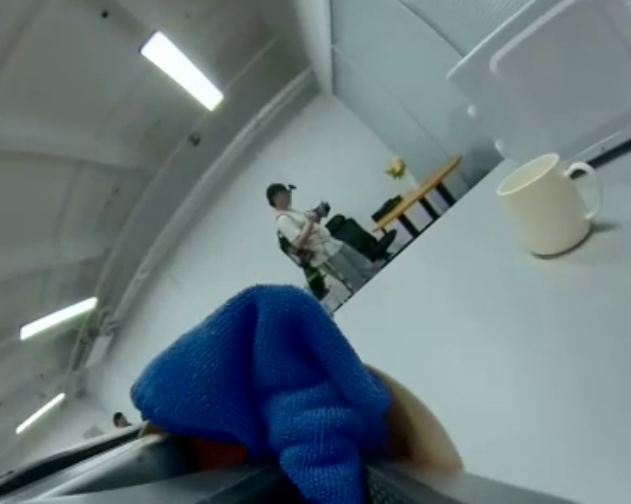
### How far off is the blue cloth seen at (x=275, y=370) from whoever took this picture?
I'd say 0.09 m.

### Who's closer to the camera, the spot at pixel (x=496, y=245) or the spot at pixel (x=455, y=133)?
The spot at pixel (x=496, y=245) is in front.

### What distance separates the spot at pixel (x=165, y=119) from the camera?
3.08 m from the camera.

### Can you tell how much farther the camera is from the spot at pixel (x=465, y=229) than from the spot at pixel (x=238, y=436)?
It's 0.44 m deeper.

### Depth to the spot at pixel (x=263, y=258), please.
About 3.93 m.

### Quick check: how far is the spot at pixel (x=238, y=436) from the blue cloth seen at (x=275, y=370)?
Somewhere around 0.03 m.

### I'd like the distance from the camera to the spot at pixel (x=126, y=357).
Estimated at 4.33 m.

### Quick check: how far is the spot at pixel (x=126, y=357) from the spot at pixel (x=263, y=258)?
My estimate is 3.66 m.

